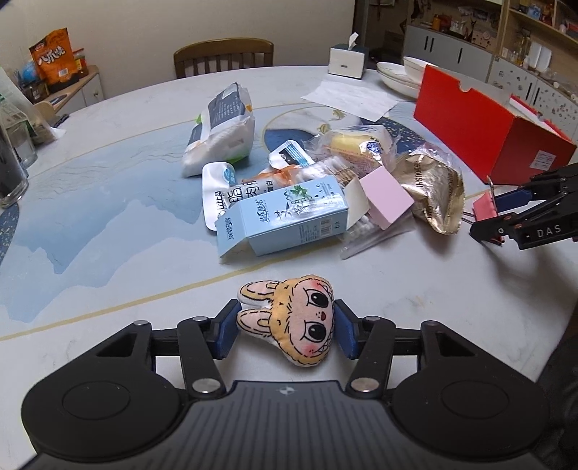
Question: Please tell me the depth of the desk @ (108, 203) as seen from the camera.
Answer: 9.4 inches

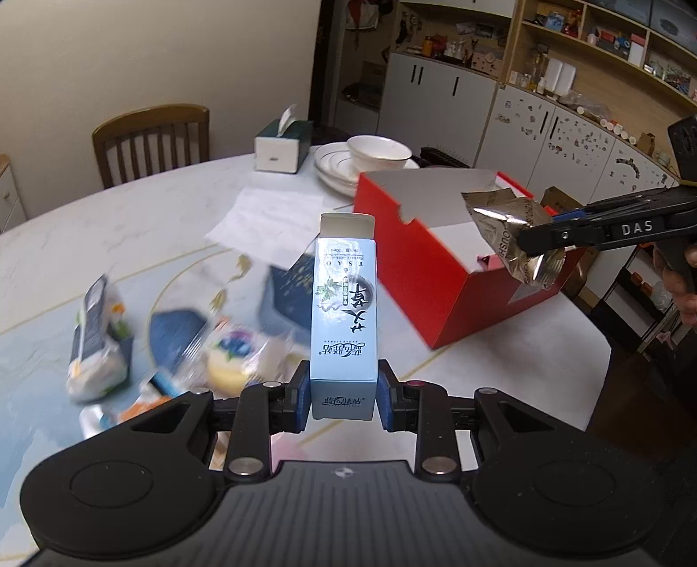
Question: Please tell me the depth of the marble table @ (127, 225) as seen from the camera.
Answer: 17.1 inches

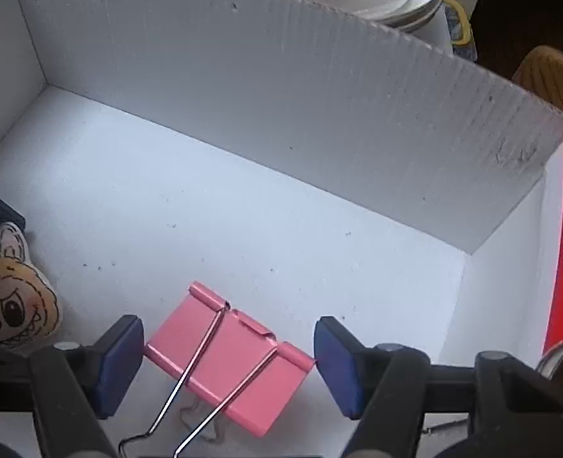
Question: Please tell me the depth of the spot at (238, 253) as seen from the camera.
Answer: 9.1 inches

